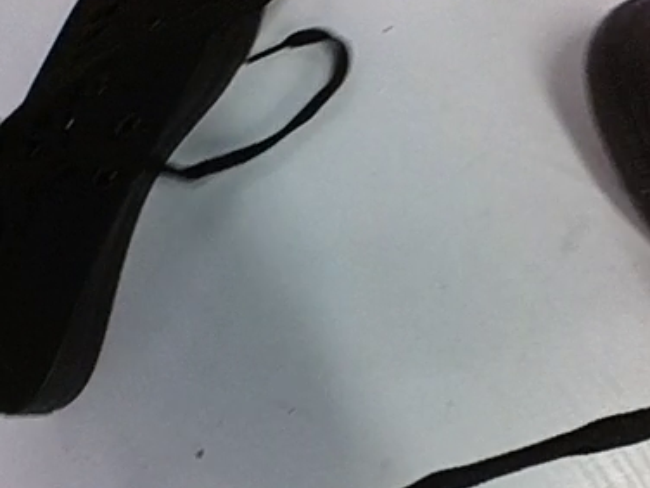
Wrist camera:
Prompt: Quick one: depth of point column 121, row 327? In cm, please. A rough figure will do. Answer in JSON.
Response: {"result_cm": 23}

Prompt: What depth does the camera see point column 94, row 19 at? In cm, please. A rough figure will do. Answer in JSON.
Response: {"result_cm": 22}

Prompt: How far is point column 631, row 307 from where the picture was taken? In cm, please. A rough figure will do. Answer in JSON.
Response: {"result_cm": 19}

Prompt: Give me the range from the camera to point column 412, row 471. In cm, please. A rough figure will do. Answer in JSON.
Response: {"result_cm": 19}

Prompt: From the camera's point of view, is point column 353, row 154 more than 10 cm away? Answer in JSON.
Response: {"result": true}

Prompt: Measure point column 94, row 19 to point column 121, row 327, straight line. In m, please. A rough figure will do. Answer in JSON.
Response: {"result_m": 0.13}

